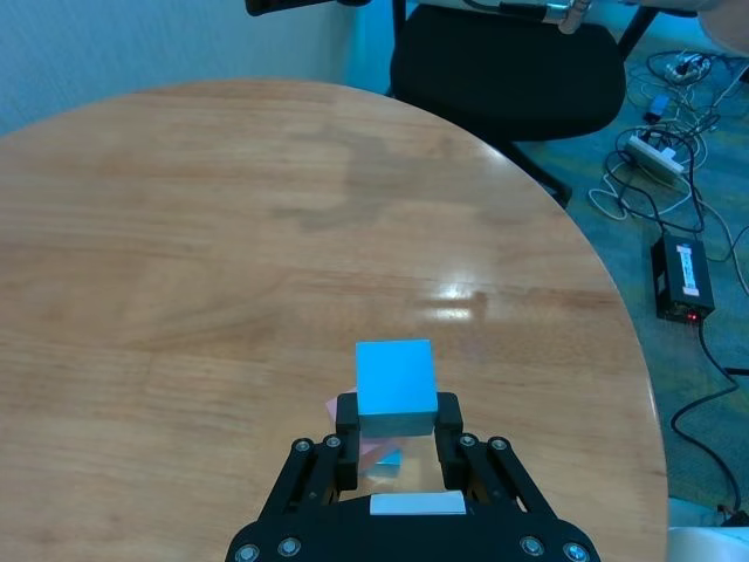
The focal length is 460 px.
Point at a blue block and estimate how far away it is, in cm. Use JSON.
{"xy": [396, 385], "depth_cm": 16.7}
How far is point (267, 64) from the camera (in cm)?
85.7
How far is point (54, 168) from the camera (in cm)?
39.2
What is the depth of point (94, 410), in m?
0.276
